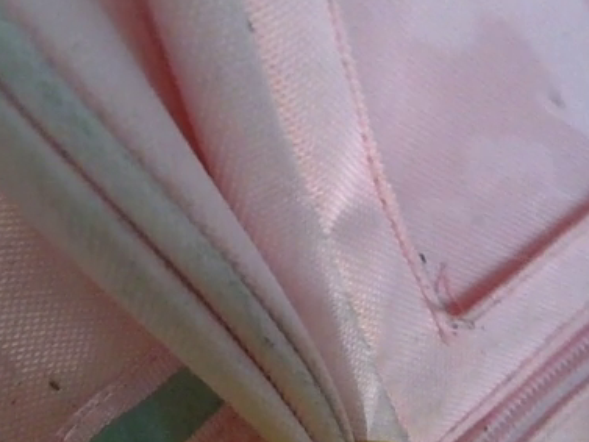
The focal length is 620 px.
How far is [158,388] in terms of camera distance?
88 mm

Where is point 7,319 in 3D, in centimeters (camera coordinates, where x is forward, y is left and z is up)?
(8.2, 3.8, -1.3)

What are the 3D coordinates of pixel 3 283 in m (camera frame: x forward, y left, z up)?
(0.082, 0.038, -0.008)

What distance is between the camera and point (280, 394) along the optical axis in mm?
76

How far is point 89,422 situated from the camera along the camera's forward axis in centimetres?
8.6

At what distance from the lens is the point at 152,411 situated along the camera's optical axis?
0.288 feet

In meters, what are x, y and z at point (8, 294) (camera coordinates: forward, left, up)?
(0.082, 0.037, -0.010)

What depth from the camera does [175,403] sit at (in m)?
0.088

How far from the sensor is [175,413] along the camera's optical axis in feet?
0.288

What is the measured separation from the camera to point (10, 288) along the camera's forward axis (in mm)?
82

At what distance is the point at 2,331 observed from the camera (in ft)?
0.270

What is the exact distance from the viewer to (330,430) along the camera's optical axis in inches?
3.07
